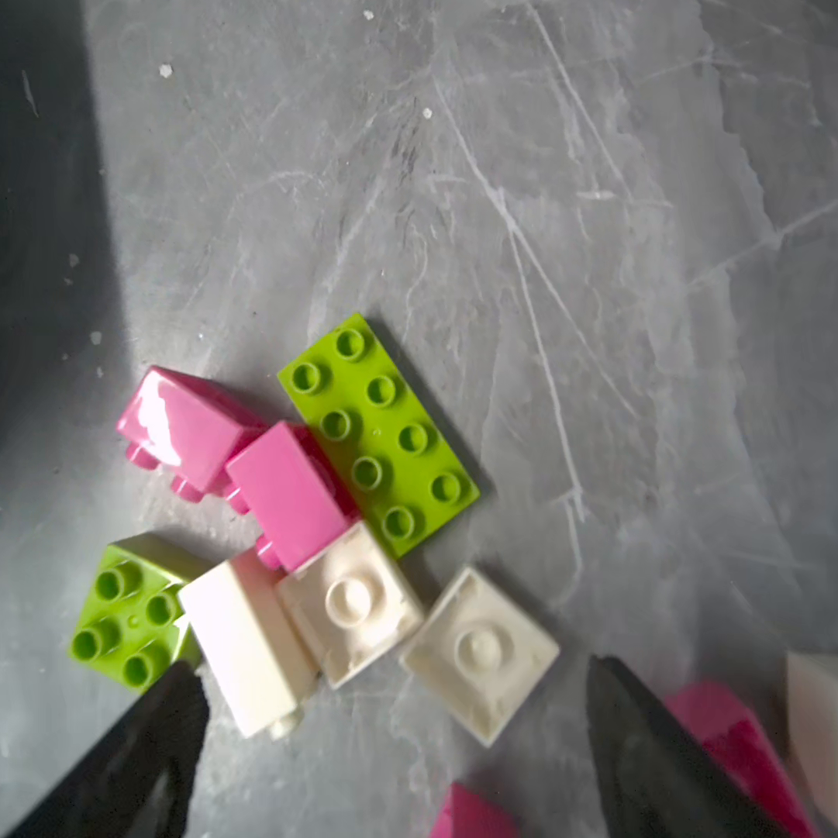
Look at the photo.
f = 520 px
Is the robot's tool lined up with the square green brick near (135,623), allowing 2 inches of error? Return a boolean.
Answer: false
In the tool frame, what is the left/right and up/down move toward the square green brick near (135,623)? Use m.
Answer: left: 0.071 meters / down: 0.037 meters
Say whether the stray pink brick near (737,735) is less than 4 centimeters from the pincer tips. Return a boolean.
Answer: false
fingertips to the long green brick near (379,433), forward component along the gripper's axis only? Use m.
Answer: 0.073 meters
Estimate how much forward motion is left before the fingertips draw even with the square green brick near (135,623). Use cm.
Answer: 4.4 centimeters
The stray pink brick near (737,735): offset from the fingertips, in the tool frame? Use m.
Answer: right: 0.086 meters / down: 0.040 meters / forward: 0.015 meters
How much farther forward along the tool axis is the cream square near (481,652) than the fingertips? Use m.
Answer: 0.038 meters
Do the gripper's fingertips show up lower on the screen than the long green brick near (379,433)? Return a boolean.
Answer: true
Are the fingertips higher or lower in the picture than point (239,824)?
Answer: higher
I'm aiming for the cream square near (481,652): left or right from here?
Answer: right
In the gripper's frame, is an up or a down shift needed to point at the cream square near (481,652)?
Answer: down
